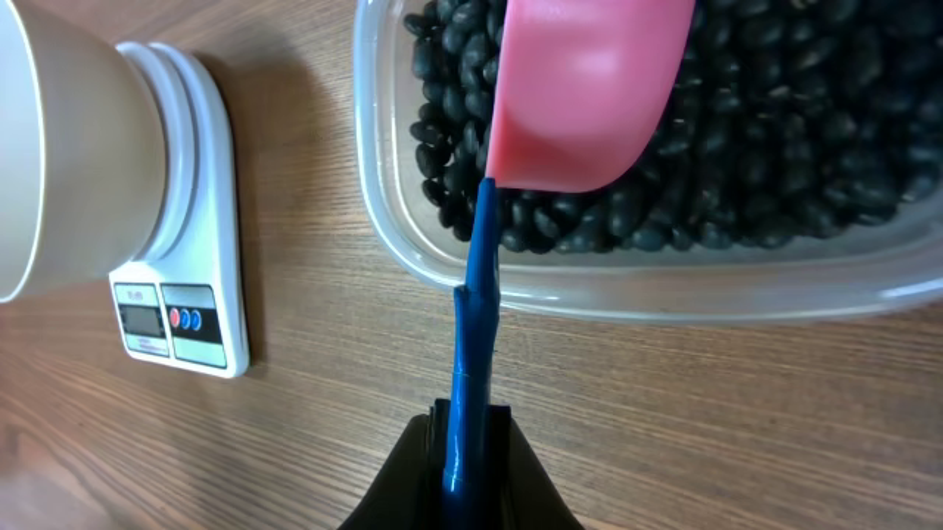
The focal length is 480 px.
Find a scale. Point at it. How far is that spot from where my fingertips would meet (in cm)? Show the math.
Where the fingertips would meet: pixel (465, 439), depth ≈ 9.5 cm
Scale: pixel (179, 284), depth ≈ 31.4 cm
Forward = object depth - fingertip depth = 31.4 - 9.5 = 21.9 cm
Right of the fingertips ≈ -19.0 cm
Down from the fingertips ≈ -2.1 cm
Total distance = √(forward² + right² + down²) = √(21.9² + (-19.0)² + (-2.1)²) = 29.1 cm
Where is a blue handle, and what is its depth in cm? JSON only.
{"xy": [479, 293], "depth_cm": 8.6}
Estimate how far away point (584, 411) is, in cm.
19.3
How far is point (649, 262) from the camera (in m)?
0.135
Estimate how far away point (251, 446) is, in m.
0.321
